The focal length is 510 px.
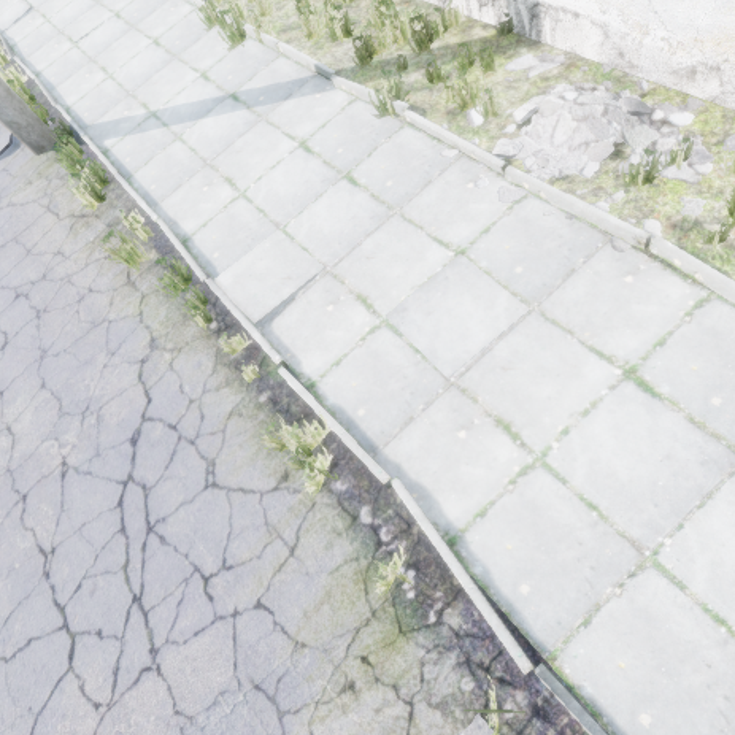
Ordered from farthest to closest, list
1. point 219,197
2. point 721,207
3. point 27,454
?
point 219,197
point 27,454
point 721,207

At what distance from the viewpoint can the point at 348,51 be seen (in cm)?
744

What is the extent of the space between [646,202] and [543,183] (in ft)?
3.15

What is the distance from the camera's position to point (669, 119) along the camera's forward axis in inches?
198

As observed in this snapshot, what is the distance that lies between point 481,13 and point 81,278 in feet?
20.4

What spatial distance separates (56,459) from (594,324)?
5.60 m

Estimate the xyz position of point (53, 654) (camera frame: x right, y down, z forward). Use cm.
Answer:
(-276, 254, 448)

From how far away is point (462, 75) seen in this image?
573 centimetres

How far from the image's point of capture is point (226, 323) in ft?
18.7

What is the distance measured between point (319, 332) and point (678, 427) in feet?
10.8

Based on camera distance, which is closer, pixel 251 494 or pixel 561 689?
pixel 561 689

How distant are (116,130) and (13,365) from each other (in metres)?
4.23

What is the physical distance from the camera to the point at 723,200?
14.5 ft

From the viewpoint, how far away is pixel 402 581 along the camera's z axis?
3802mm

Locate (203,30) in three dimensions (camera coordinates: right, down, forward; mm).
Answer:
(-2763, -5728, 9160)

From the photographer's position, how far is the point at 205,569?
14.4 ft

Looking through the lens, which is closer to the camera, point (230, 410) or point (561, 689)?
point (561, 689)

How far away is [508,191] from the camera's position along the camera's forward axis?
5278 millimetres

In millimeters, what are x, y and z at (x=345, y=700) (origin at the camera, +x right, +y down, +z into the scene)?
(-152, 2405, 3543)

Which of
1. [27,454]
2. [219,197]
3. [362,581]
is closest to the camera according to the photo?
[362,581]

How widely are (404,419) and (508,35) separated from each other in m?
5.21

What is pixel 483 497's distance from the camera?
3.90m
